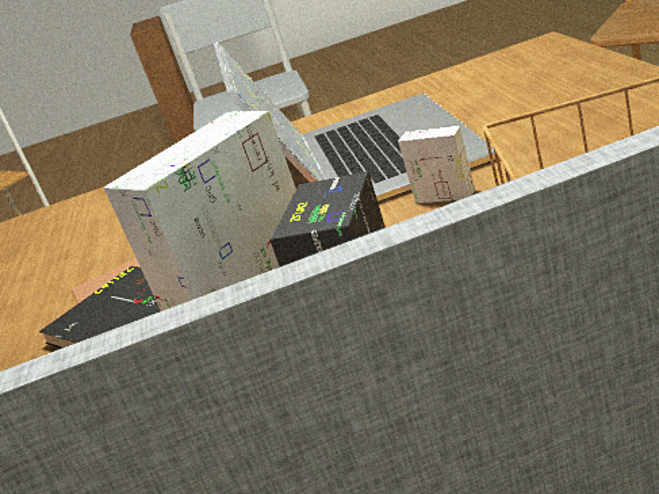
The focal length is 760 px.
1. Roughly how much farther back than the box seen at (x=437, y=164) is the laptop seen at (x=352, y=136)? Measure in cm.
27.8cm
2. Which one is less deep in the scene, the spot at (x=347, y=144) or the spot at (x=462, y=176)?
the spot at (x=462, y=176)
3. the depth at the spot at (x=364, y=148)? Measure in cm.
112.6cm
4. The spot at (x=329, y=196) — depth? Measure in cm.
63.5cm
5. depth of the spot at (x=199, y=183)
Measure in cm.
67.8cm
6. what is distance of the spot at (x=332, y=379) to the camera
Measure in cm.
38.6cm
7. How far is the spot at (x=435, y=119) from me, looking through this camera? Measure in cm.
114.4cm
